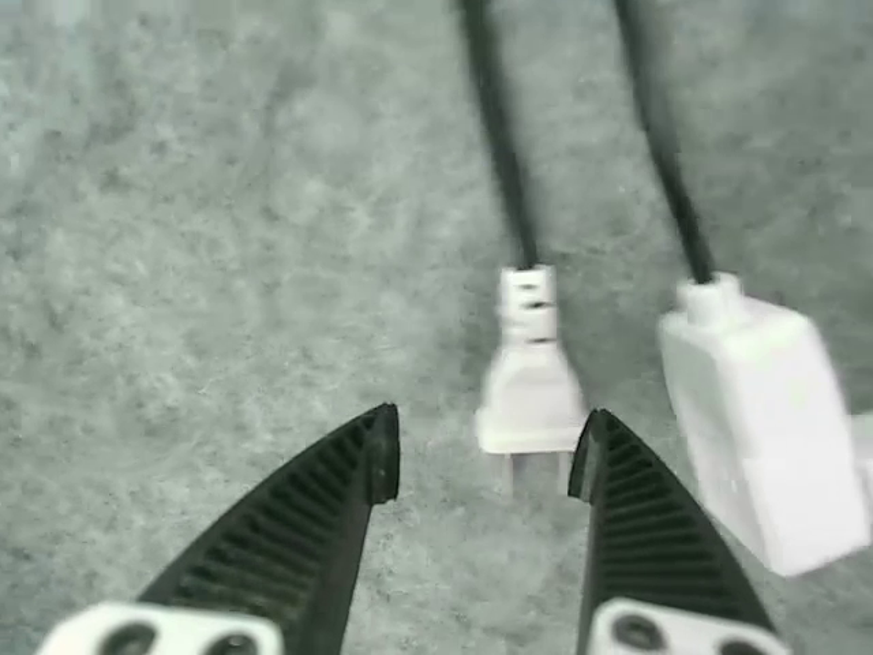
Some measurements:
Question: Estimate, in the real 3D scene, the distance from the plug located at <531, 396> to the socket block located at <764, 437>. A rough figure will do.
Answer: Looks like 5 centimetres.

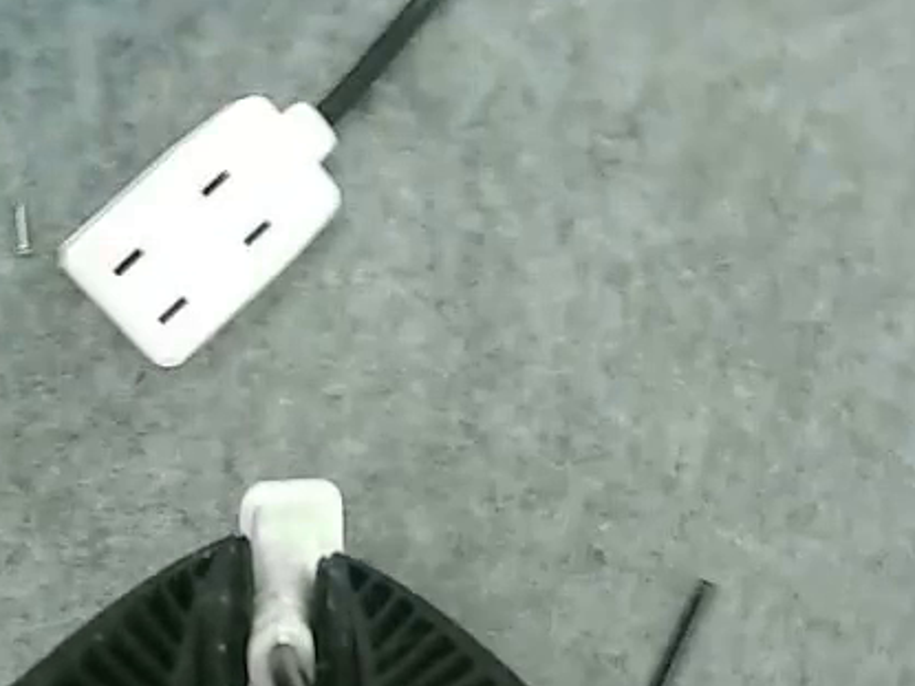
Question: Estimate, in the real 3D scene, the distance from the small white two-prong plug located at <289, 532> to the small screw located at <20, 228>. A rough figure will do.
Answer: Looks like 9 centimetres.

